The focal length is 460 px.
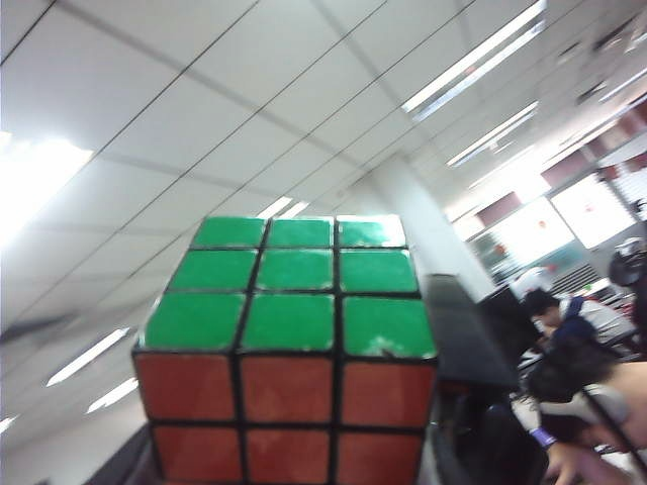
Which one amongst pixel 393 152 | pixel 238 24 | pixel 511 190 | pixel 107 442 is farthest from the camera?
pixel 511 190

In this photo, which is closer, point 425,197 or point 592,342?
point 592,342

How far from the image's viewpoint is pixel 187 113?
2292 millimetres

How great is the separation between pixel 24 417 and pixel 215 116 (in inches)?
184.28

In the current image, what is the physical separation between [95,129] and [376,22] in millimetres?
1461

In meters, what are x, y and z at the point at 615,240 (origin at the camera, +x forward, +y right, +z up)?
(5.911, 3.624, 0.035)

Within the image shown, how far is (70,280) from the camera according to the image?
3293 mm

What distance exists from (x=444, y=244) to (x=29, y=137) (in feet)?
11.14

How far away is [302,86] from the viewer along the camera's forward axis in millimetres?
2558

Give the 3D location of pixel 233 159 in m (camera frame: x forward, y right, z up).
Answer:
(2.915, -0.630, 0.538)

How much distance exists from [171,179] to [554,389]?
2.39 m

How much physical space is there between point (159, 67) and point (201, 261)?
2.08 m

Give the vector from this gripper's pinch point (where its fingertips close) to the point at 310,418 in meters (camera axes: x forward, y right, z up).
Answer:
(-0.003, 0.005, 0.003)

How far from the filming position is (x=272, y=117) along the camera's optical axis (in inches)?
106.15

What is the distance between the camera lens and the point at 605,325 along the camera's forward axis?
2894 millimetres

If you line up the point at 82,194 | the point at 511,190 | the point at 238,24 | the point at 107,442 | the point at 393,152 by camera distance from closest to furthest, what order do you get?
the point at 238,24
the point at 82,194
the point at 393,152
the point at 107,442
the point at 511,190

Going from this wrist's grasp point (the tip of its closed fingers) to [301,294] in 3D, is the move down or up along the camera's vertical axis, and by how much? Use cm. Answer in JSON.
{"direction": "up", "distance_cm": 2.7}

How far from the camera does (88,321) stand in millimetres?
4176

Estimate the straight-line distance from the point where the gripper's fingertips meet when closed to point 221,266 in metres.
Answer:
0.04

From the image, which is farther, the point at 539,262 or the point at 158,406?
the point at 539,262

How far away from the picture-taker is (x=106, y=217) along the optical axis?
2809mm

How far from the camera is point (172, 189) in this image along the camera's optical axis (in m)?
2.88

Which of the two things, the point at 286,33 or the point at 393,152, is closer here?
the point at 286,33

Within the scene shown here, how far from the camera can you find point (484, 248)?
20.864 ft

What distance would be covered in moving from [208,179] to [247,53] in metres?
1.08

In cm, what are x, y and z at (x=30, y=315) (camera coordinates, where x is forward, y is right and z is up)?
(349.3, -228.3, -54.6)

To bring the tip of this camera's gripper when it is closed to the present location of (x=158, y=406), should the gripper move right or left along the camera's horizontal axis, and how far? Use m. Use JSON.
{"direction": "left", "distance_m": 0.025}
